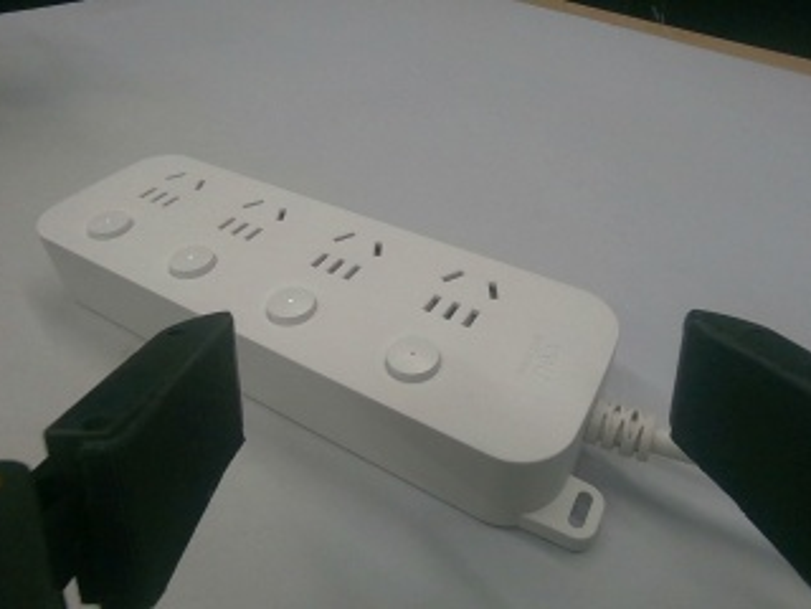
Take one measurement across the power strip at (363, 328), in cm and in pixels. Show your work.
True size ≈ 7.2 cm
Edge pixels: (313, 429), (411, 234)
Size in pixels = √((411 - 313)² + (429 - 234)²) = 218 px
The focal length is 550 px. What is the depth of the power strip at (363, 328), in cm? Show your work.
Distance = focal length × true size / size in pixels = 550 × 7.2 / 218 = 18.2 cm
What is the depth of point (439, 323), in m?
0.159
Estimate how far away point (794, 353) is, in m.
0.079
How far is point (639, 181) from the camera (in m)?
0.276
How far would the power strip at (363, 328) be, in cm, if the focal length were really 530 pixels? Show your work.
Distance = focal length × true size / size in pixels = 530 × 7.2 / 218 = 17.5 cm
